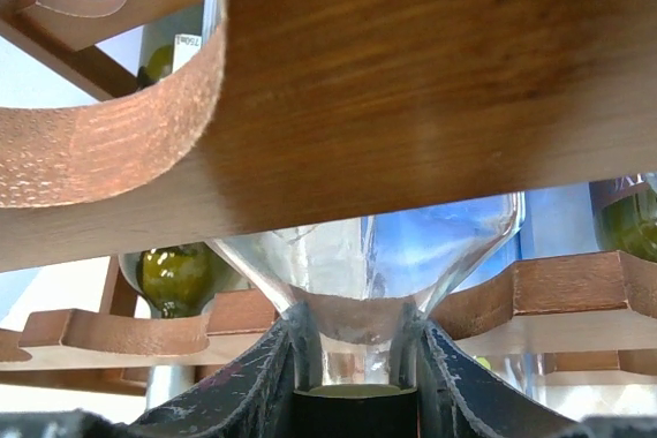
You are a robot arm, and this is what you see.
which way to nudge the arm for the scalloped rail at <530, 74>, left or right For the scalloped rail at <530, 74>, it's right.
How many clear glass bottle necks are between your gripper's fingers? There is one clear glass bottle neck between my gripper's fingers.
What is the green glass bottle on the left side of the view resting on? It is resting on a wooden rack rail with curved cutouts.
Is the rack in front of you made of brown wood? Yes, the rack has brown wooden rails.
